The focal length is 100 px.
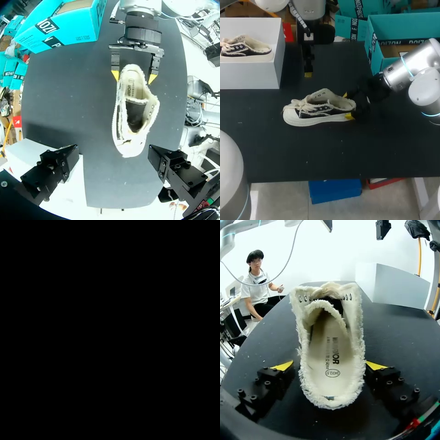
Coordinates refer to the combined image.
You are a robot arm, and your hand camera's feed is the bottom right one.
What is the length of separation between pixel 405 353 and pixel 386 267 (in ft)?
0.832

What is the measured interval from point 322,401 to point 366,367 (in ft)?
0.184

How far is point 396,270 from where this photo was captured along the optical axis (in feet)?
0.697

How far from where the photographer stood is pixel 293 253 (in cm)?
100.5

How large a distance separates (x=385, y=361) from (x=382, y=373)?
8.4 cm

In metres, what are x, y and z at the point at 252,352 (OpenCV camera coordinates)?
(-0.168, 0.050, 0.156)

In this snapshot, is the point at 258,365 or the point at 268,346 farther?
the point at 268,346

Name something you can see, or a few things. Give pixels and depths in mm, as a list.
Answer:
- cream insole (328, 353): 117 mm

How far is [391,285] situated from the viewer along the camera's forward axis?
25.3 cm

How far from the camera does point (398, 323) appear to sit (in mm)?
210

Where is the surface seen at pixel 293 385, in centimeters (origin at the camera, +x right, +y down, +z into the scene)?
(-5.1, 7.8, 11.2)

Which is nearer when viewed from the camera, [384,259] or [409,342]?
[409,342]

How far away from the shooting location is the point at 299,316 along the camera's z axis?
10.4 centimetres

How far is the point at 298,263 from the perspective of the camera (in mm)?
1119

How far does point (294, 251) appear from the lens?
0.986 meters

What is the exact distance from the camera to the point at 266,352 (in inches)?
6.24

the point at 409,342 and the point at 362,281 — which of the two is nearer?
the point at 409,342

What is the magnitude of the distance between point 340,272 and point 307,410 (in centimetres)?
150.6
